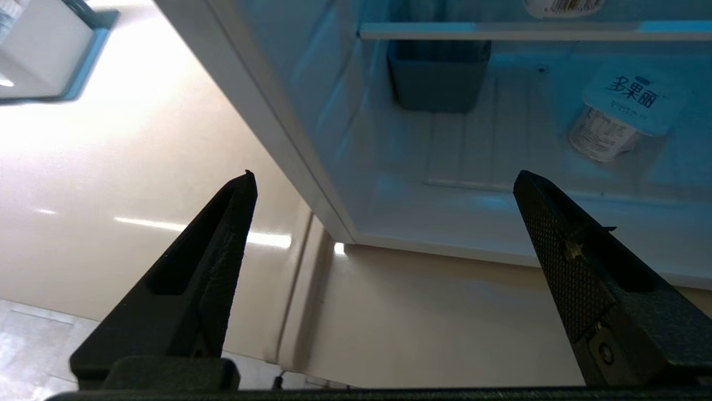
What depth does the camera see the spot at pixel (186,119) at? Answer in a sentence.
The spot at pixel (186,119) appears at a camera distance of 526 millimeters.
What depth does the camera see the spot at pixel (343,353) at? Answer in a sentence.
The spot at pixel (343,353) appears at a camera distance of 351 millimeters.
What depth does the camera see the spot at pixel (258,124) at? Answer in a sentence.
The spot at pixel (258,124) appears at a camera distance of 191 millimeters.
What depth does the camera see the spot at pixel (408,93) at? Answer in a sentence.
The spot at pixel (408,93) appears at a camera distance of 354 millimeters.
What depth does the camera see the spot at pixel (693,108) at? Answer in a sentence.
The spot at pixel (693,108) appears at a camera distance of 314 millimeters.
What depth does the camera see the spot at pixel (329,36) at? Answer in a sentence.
The spot at pixel (329,36) appears at a camera distance of 203 millimeters.
